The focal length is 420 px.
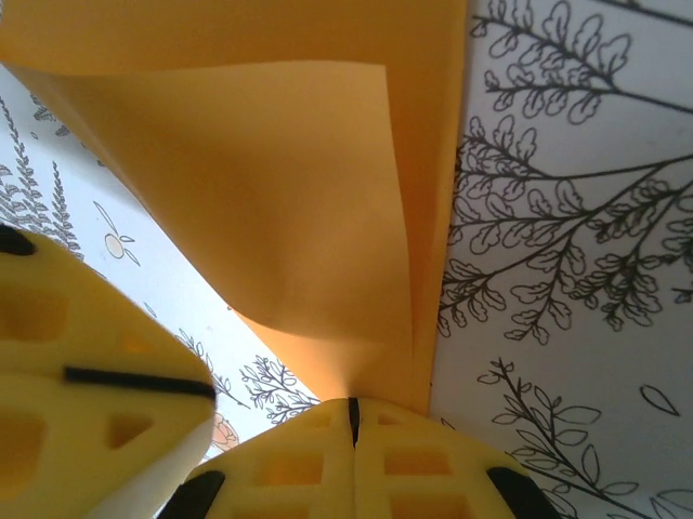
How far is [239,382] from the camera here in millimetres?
116

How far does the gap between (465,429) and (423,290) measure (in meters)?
0.030

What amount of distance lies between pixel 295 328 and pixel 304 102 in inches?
1.78

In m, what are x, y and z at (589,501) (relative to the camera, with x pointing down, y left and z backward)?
(0.042, -0.041, -0.072)

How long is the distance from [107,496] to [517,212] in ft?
0.207

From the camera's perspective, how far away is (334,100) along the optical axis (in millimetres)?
62

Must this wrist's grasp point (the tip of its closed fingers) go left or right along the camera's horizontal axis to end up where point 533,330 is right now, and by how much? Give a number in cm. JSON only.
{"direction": "right", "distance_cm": 2.7}

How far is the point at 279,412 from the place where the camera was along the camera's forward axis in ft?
0.365

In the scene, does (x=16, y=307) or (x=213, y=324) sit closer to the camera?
(x=16, y=307)

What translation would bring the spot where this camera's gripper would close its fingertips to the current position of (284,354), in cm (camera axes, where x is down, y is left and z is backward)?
(-1.4, 1.6, -0.4)

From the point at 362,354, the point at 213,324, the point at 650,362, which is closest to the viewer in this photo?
the point at 650,362

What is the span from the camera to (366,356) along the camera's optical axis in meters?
0.082

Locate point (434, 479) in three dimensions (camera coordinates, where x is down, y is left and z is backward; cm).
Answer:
(3.2, -1.2, -6.0)

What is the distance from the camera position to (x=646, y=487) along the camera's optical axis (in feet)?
0.215

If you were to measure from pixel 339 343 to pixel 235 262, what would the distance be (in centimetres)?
2.7

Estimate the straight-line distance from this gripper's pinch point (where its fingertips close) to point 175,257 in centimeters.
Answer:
6.1

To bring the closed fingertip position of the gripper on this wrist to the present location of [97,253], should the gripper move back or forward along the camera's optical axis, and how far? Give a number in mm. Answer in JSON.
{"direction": "forward", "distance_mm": 38}

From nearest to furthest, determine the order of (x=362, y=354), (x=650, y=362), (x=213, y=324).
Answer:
(x=650, y=362)
(x=362, y=354)
(x=213, y=324)

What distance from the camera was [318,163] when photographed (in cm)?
6.8

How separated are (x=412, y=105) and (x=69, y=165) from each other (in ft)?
0.357

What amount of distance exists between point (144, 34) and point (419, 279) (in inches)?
2.65

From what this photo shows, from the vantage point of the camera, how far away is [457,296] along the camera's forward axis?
0.232 ft

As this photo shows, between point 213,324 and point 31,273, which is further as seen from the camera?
point 213,324

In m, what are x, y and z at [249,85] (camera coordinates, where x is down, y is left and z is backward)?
(-0.028, 0.016, -0.068)

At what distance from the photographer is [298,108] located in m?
0.065

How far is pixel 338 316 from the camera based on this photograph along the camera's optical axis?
8.1 centimetres
